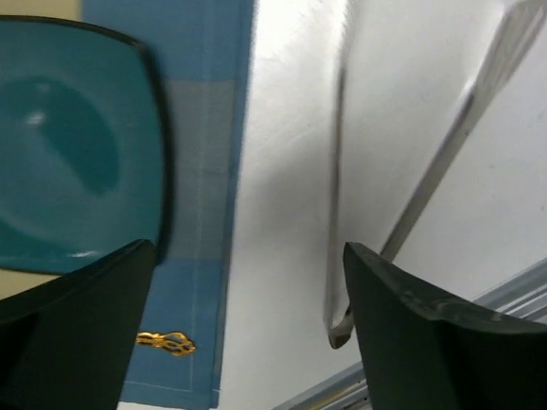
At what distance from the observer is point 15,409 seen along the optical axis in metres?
0.070

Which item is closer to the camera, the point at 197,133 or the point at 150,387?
the point at 197,133

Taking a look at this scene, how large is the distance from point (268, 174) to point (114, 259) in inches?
6.77

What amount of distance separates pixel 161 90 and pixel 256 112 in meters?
0.069

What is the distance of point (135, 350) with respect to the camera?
0.330 meters

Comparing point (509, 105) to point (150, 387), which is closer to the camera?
point (509, 105)

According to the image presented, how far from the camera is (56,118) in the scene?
0.816 ft

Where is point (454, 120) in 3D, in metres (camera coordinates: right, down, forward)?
(0.127, -0.059, 0.264)

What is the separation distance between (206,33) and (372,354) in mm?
222

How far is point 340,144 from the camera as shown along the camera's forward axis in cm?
27.1

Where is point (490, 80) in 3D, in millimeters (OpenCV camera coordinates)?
(147, -84, 255)

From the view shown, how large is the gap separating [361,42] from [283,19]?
0.179 ft

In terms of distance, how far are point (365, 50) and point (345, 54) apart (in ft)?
0.044

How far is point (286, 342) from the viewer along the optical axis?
32.6cm

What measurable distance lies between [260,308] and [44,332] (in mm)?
249

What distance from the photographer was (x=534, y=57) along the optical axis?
0.819ft

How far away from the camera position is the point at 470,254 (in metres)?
0.296

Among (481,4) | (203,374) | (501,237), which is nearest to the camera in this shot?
(481,4)

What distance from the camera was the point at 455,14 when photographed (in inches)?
9.56

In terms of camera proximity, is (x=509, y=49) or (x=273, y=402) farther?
(x=273, y=402)

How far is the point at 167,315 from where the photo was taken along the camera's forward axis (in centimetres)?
31.8

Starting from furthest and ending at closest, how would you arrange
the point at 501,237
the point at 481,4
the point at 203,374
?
the point at 203,374 → the point at 501,237 → the point at 481,4

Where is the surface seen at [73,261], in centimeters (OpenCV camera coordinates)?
(-15.7, 4.4, 28.4)
